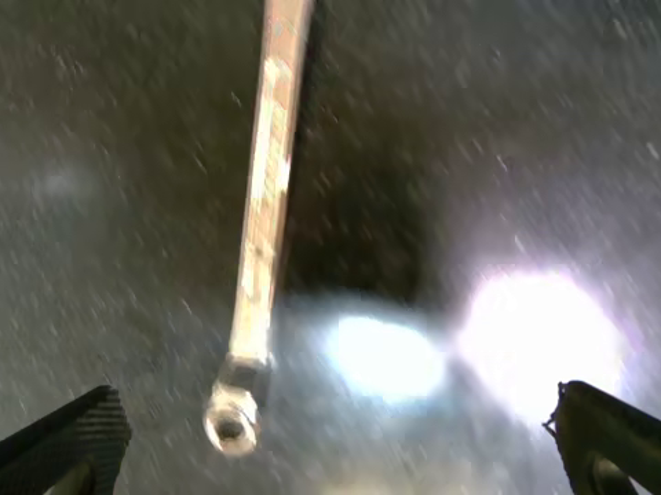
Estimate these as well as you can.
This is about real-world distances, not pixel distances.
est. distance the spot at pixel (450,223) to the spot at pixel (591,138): 2.1 inches
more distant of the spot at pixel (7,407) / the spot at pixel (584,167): The spot at pixel (7,407)
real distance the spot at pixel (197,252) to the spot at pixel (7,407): 4.5 inches
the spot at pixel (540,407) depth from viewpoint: 6.4 inches
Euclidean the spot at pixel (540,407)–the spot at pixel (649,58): 4.9 inches
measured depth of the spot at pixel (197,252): 6.7 inches
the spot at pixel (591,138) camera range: 5.8 inches
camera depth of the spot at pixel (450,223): 6.2 inches
